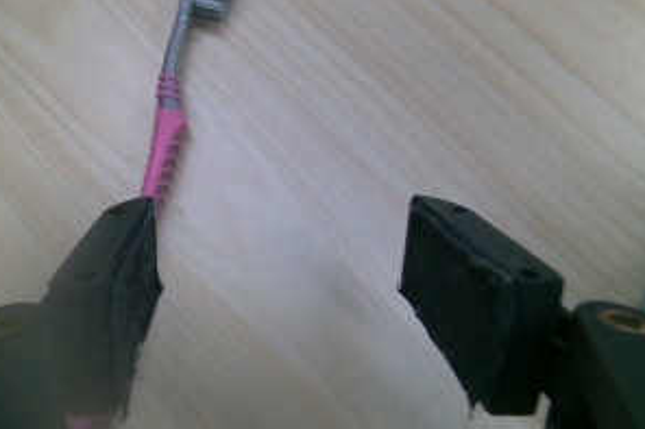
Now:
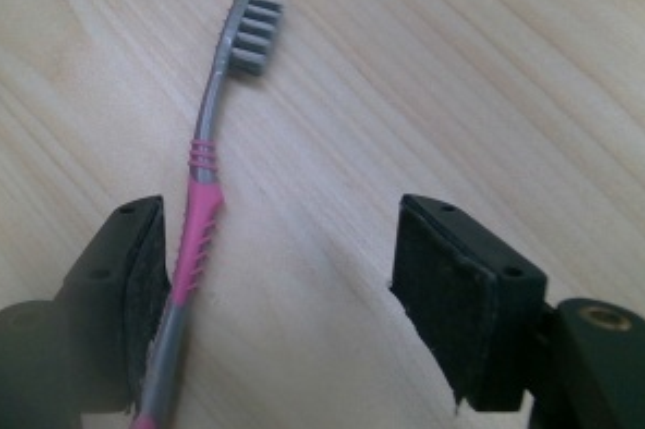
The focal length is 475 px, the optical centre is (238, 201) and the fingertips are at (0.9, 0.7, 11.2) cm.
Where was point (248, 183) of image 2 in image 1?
[210, 113]
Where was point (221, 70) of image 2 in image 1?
[184, 16]
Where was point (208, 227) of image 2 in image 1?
[172, 146]
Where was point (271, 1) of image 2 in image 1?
out of view
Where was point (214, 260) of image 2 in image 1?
[179, 177]
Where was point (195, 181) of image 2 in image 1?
[161, 108]
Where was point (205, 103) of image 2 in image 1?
[171, 44]
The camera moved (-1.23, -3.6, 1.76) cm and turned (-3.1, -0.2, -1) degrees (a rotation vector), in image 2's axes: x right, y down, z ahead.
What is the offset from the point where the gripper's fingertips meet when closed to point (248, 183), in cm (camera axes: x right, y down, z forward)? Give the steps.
Same point in image 1: (210, 113)
Lens distortion: small
Without the rotation = (210, 113) rotated by (3.1, 0.2, 1) degrees = (213, 86)
Disparity in y = 86 - 183 = -97 px
Pixels from centre = 86 - 201 = -115 px
Depth = (focal length · move down - pixels from centre · move ahead) / disparity = (475 · (-3.6) - (-115) · 1.76) / (-97) = (-1710 - (-202.4)) / (-97) = -1507.6 / (-97) = 15.5 cm
Right of the camera = (x - centre x) · depth / focal length = (248 - 238) · 15.5 / 475 = 0.3 cm
Down from the camera = (y - centre y) · depth / focal length = (183 - 201) · 15.5 / 475 = -0.6 cm
Offset = (right, down, depth) - fingertips = (0.3, -0.6, 15.5) - (0.9, 0.7, 11.2) = (-0.6, -1.3, 4.3) cm
Would the fingertips close on that exact spot? no
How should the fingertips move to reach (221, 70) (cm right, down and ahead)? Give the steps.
Same point in image 1: (184, 16)
Lens distortion: small
Without the rotation = (184, 16) rotated by (3.1, 0.2, 1) degrees = (188, -15)
Disparity in y = -15 - 70 = -85 px
Pixels from centre = -15 - 201 = -216 px
Depth = (focal length · move down - pixels from centre · move ahead) / disparity = (475 · (-3.6) - (-216) · 1.76) / (-85) = (-1710 - (-380.16)) / (-85) = -1329.84 / (-85) = 15.6 cm
Right of the camera = (x - centre x) · depth / focal length = (221 - 238) · 15.6 / 475 = -0.6 cm
Down from the camera = (y - centre y) · depth / focal length = (70 - 201) · 15.6 / 475 = -4.3 cm
Offset = (right, down, depth) - fingertips = (-0.6, -4.3, 15.6) - (0.9, 0.7, 11.2) = (-1.5, -5.0, 4.4) cm
Would the fingertips close on that exact spot? no
